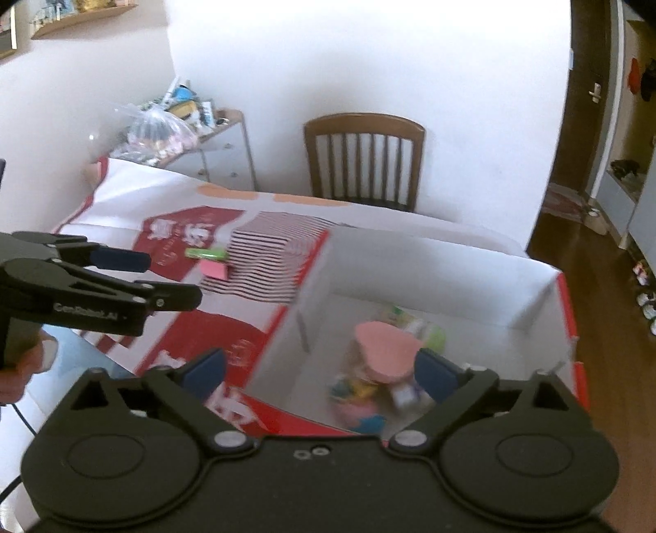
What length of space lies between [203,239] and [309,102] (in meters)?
0.838

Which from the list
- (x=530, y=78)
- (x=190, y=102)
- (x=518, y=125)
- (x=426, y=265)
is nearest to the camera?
(x=426, y=265)

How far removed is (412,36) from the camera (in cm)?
75.8

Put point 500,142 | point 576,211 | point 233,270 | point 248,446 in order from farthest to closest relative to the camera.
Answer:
point 576,211
point 500,142
point 233,270
point 248,446

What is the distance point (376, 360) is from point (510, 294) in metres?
0.186

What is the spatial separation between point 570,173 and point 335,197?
242.9 cm

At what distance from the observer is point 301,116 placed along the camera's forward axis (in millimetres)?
1113

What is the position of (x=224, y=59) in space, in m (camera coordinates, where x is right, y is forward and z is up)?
(-0.418, 1.000, 0.941)

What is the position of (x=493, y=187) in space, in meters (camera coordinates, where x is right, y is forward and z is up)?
(0.683, 1.042, 0.368)

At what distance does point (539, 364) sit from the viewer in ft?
0.881

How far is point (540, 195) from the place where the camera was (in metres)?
0.972

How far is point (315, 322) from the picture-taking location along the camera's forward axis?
0.349 meters

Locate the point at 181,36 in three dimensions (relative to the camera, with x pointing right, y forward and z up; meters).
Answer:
(-0.642, 0.940, 1.106)

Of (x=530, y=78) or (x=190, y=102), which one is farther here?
(x=190, y=102)

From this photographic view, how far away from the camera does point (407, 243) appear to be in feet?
1.064

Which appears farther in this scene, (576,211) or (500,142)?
(576,211)

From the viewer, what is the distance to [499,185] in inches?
40.26

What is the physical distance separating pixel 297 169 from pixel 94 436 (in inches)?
53.46

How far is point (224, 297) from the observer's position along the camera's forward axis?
1.399ft

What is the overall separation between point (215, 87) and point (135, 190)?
694 millimetres

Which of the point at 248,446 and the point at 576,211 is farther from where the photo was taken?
the point at 576,211

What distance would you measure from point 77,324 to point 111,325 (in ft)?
0.061

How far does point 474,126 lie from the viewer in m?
0.909
